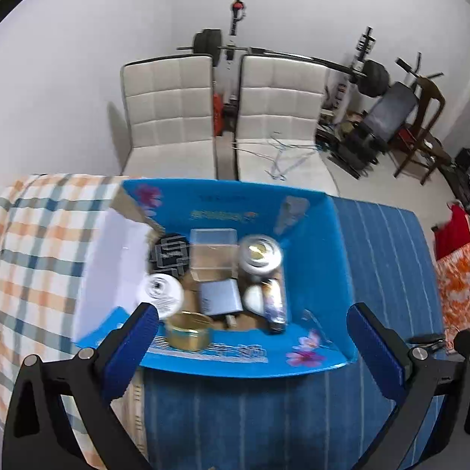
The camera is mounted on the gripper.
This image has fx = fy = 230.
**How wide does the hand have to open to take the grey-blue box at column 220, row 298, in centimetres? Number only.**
6.1

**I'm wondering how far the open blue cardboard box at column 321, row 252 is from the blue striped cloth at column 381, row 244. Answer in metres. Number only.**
0.223

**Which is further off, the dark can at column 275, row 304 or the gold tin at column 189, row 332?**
dark can

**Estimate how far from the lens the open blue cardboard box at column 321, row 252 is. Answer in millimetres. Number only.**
339

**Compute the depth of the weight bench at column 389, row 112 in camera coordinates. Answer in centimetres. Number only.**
142.3

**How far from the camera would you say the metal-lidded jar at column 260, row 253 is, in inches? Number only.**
13.5

